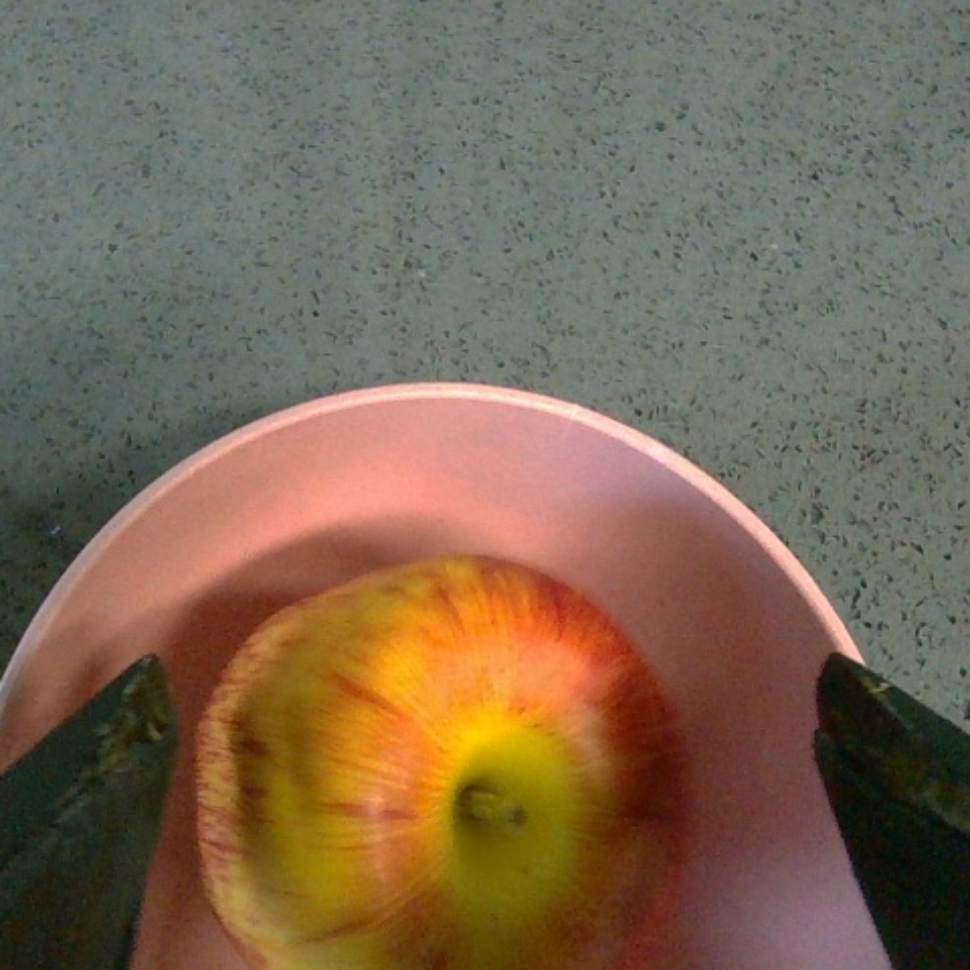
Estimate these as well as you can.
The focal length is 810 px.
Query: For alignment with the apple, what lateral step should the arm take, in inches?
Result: 0.2 in left
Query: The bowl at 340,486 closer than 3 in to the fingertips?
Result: Yes
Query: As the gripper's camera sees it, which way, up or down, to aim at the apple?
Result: Down
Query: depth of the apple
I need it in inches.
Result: Approximately 4.0 in
